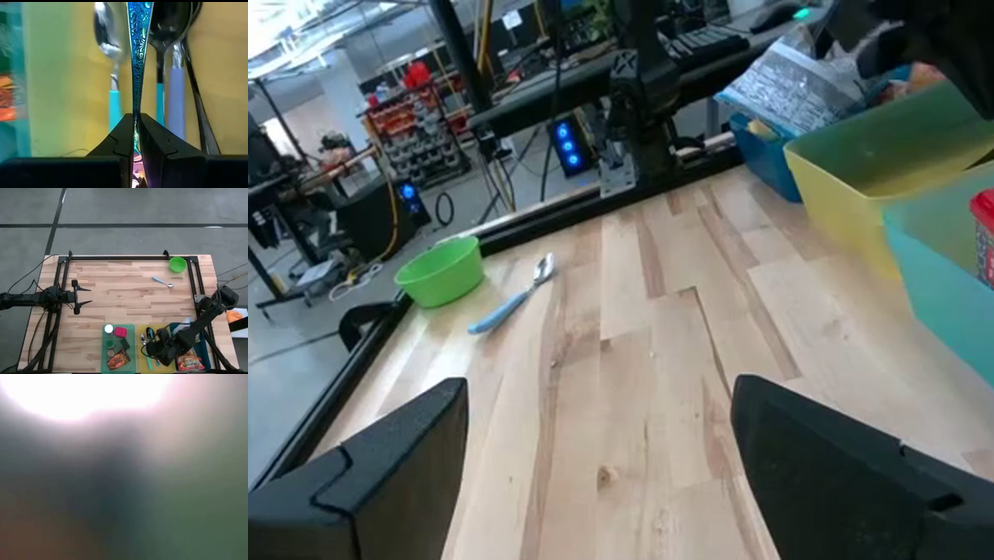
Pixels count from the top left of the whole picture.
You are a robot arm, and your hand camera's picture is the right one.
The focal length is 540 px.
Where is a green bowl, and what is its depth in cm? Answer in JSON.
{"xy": [438, 271], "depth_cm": 68.1}
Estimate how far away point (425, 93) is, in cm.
474.8
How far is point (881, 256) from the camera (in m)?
0.365
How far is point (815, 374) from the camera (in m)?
0.325
